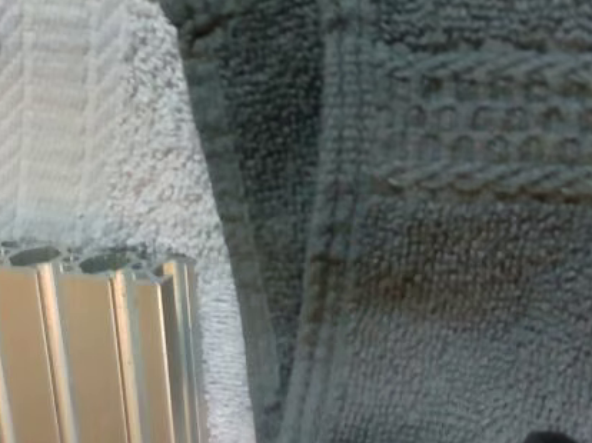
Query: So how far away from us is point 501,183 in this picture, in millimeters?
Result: 148
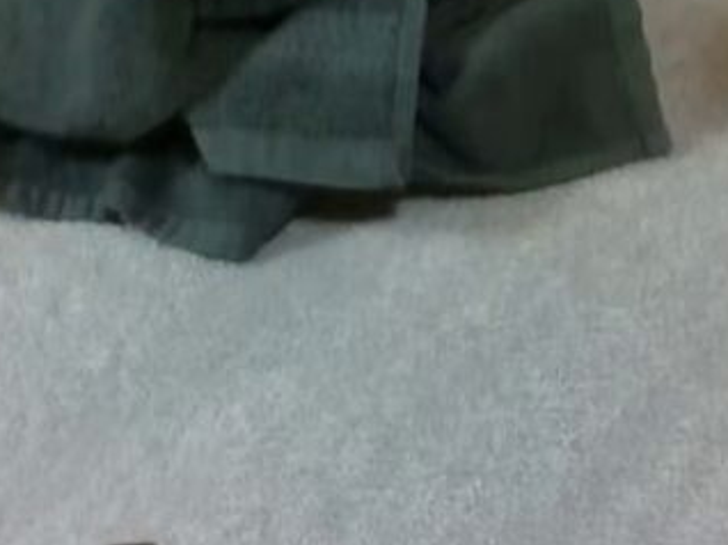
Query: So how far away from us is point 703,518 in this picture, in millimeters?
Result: 440
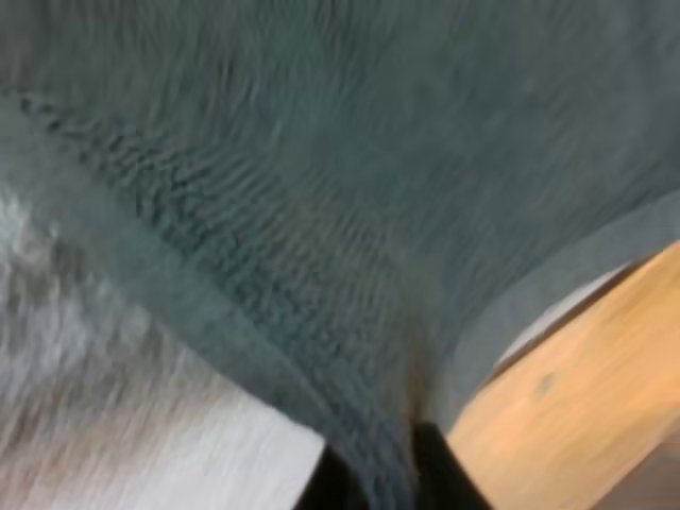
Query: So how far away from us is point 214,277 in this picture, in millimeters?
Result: 103
